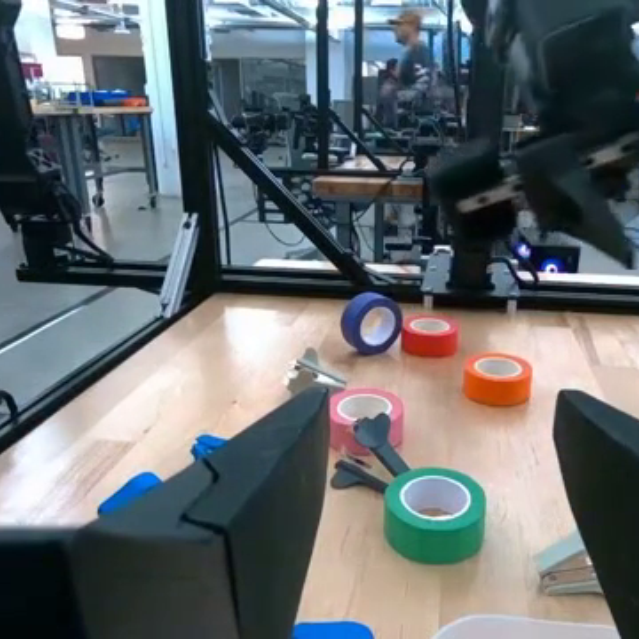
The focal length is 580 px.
Swiping on a touchscreen showing this image from the pink roll at [359, 402] straight over to the orange tape roll at [497, 373], would the swipe go left or right?
=> right
To grab the orange tape roll at [497, 373] from the side while staying clear of the blue roll at [371, 343], approach from its right or left side, camera's view?
=> right
